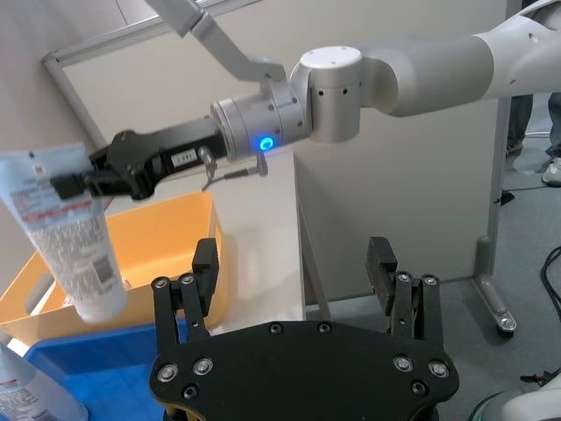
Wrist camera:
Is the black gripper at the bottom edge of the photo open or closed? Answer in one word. Open
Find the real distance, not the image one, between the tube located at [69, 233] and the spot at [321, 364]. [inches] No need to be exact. 10in.
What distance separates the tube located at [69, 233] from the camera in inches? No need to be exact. 11in.
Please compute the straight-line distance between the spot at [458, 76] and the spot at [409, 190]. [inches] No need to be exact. 25in.
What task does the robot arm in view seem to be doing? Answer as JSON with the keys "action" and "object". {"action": "moving between containers", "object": "white and blue squeeze tube"}
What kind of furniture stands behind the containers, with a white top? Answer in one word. Table
